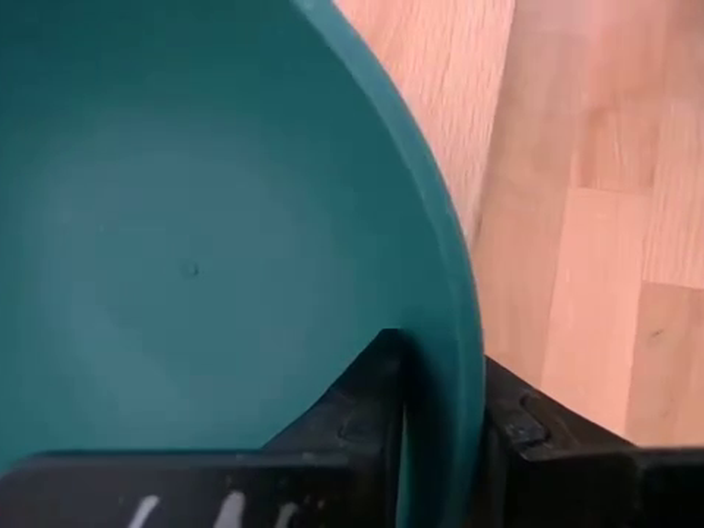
the point at (79,332)-the point at (47,79) closer to camera:
the point at (47,79)
the point at (481,211) depth estimate:
283 millimetres
the point at (552,332) camera range:
262 millimetres
closest between the point at (543,68) and the point at (115,408):
the point at (115,408)
the point at (33,165) distance from viewpoint:
133 millimetres
point-to-point distance the point at (543,68)–the point at (47,79):
266 millimetres
3D dist the point at (33,165) to the point at (115,408):
72 millimetres
